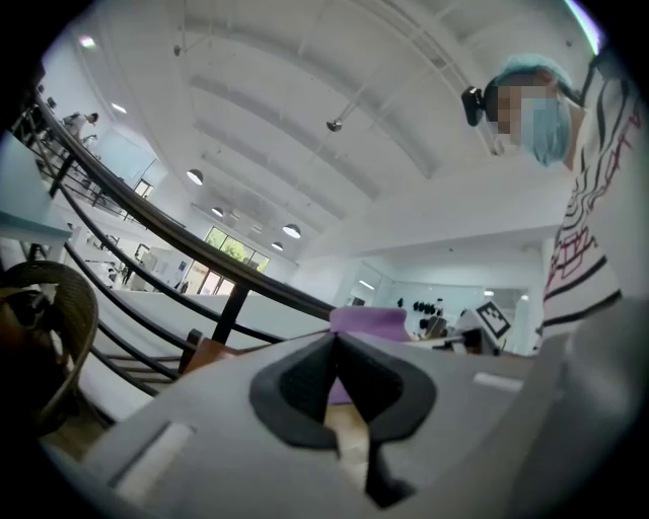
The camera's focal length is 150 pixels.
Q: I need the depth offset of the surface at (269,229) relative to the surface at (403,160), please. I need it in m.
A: About 3.40 metres further away.
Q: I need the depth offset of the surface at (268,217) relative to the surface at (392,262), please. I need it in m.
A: About 0.94 metres further away.
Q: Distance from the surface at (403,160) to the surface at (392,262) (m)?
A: Looks like 3.16 metres.
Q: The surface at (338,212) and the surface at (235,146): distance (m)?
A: Just about 3.91 metres.
